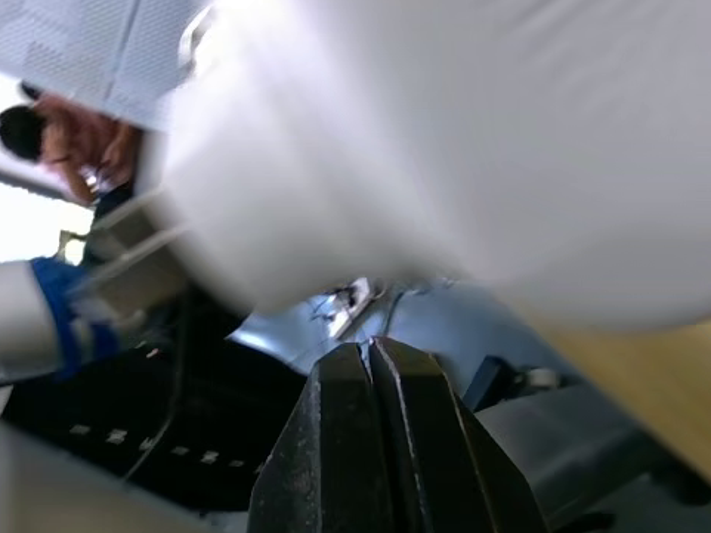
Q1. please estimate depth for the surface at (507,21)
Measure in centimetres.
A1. Approximately 9.1cm

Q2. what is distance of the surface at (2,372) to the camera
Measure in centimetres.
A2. Approximately 29.0cm

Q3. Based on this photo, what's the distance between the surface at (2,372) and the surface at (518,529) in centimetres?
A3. Approximately 30.9cm

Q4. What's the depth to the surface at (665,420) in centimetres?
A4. Approximately 28.4cm

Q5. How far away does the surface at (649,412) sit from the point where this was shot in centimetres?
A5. Approximately 29.2cm

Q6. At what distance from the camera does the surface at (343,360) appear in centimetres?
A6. Approximately 8.2cm

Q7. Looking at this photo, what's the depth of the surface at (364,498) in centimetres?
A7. Approximately 5.9cm

